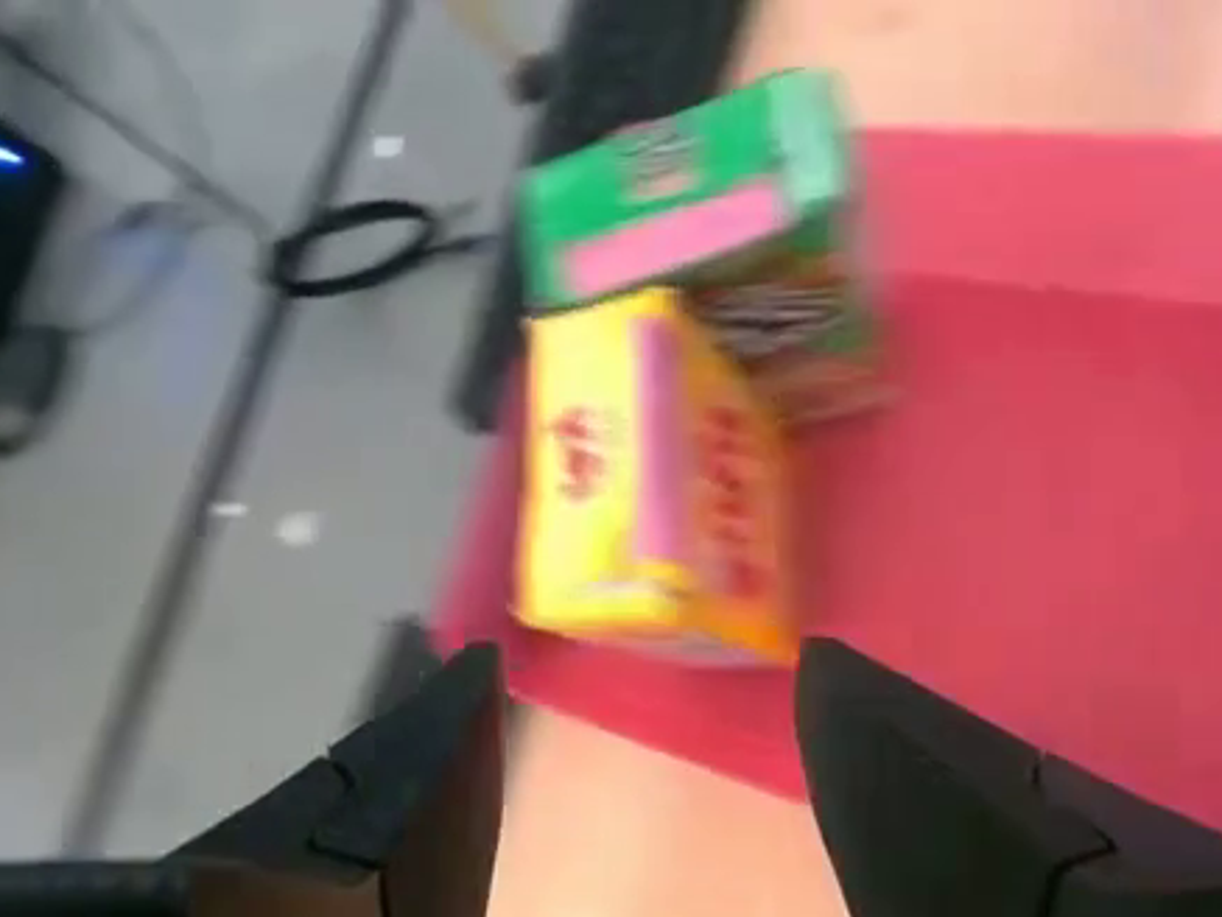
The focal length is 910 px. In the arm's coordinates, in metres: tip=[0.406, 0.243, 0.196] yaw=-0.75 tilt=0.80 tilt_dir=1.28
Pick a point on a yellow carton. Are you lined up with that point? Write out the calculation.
Yellow carton: pixel (655, 482)
Spot straight below the gripper: (859, 771)
Error right in the picture ≈ -0.021 m
Error up in the picture ≈ 0.052 m
Picture right, in the arm's axes = (cos(yaw), sin(yaw)) = (cos(-0.75), sin(-0.75)) = (0.732, -0.682)
Picture up, in the arm's axes = (-sin(yaw), cos(yaw)) = (0.682, 0.732)
Move = error right × picture right + error up × picture up = -0.021 × (0.732, -0.682) + 0.052 × (0.682, 0.732) = (0.020, 0.052) m
Goal = tip + move = (0.406, 0.243) + (0.020, 0.052) = (0.426, 0.295) m
Distance to move = √(0.020² + 0.052²) = 0.056 m
Lined up (within 0.02 m)? 0.056 ≥ 0.02, so no
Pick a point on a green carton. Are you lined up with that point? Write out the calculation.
Green carton: pixel (692, 191)
Spot straight below the gripper: (859, 771)
Error right in the picture ≈ -0.008 m
Error up in the picture ≈ 0.120 m
Picture right, in the arm's axes = (cos(yaw), sin(yaw)) = (cos(-0.75), sin(-0.75)) = (0.732, -0.682)
Picture up, in the arm's axes = (-sin(yaw), cos(yaw)) = (0.682, 0.732)
Move = error right × picture right + error up × picture up = -0.008 × (0.732, -0.682) + 0.120 × (0.682, 0.732) = (0.076, 0.093) m
Goal = tip + move = (0.406, 0.243) + (0.076, 0.093) = (0.482, 0.336) m
Distance to move = √(0.076² + 0.093²) = 0.120 m
Lined up (within 0.02 m)? 0.120 ≥ 0.02, so no
